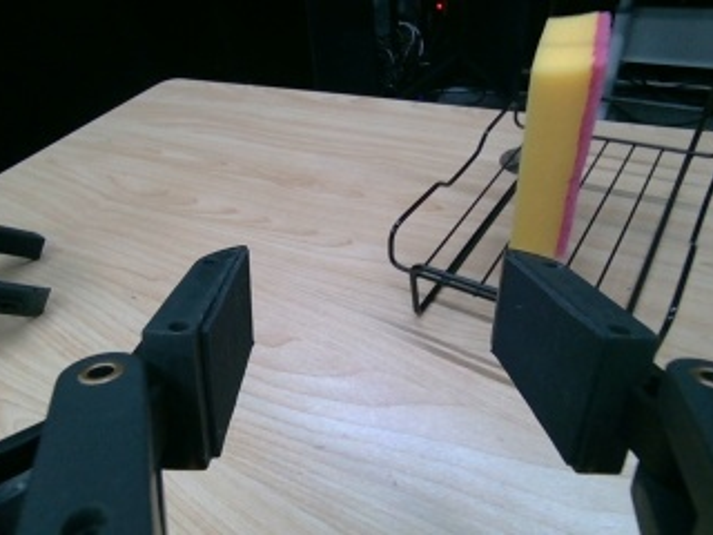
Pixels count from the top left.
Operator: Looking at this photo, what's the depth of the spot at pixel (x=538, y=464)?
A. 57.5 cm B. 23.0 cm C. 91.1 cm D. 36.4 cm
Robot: B
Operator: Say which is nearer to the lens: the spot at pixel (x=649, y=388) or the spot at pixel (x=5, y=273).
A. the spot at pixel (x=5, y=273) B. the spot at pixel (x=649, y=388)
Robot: B
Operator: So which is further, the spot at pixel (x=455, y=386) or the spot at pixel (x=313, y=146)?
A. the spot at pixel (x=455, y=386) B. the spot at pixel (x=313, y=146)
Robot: B
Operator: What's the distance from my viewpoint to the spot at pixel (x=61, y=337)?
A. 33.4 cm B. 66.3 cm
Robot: A
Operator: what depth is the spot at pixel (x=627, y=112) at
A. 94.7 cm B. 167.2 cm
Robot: B
